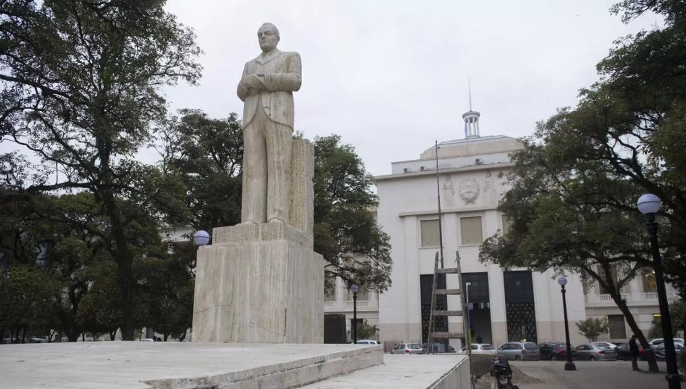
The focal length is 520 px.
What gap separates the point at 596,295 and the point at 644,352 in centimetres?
2145

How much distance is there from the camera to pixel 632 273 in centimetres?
2123

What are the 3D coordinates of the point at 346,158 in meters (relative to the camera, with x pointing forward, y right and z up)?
(25.03, 0.19, 1.73)

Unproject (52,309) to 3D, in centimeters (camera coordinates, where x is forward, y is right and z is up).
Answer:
(2028, -1122, -445)

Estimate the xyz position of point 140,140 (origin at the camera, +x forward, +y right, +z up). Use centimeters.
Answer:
(1502, -581, 154)

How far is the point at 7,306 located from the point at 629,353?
29.9 metres

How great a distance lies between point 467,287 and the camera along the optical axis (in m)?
40.5

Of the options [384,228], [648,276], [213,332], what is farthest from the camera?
[384,228]

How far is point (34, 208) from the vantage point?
15641 millimetres

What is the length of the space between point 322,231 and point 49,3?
12.5 meters

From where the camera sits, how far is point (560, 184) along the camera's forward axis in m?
20.0

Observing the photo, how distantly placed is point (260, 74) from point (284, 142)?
110 cm

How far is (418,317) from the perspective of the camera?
141ft

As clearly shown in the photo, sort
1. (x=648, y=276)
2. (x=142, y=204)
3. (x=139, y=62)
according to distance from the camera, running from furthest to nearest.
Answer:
(x=648, y=276)
(x=142, y=204)
(x=139, y=62)

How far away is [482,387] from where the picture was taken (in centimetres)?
1595

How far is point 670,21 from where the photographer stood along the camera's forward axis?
11.0 m

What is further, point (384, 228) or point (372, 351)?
point (384, 228)

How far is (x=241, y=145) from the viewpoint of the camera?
2267 centimetres

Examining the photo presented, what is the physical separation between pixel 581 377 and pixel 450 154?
95.6ft

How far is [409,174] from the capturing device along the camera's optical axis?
151 feet

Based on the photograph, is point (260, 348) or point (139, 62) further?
point (139, 62)

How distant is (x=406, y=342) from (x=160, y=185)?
30.8m

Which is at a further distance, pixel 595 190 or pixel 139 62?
pixel 595 190
